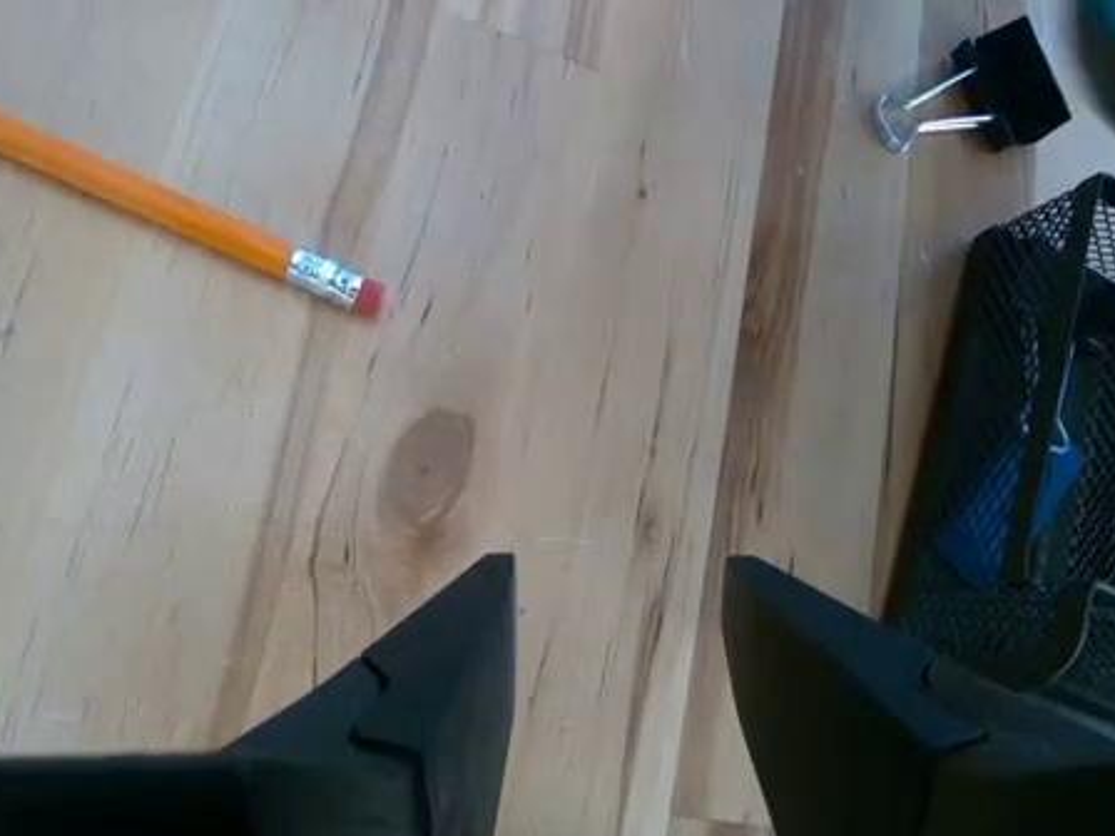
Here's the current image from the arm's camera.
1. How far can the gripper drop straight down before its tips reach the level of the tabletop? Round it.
0.06 m.
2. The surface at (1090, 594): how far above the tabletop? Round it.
0.04 m.
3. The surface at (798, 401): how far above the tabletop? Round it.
0.00 m.
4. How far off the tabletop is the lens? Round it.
0.16 m.
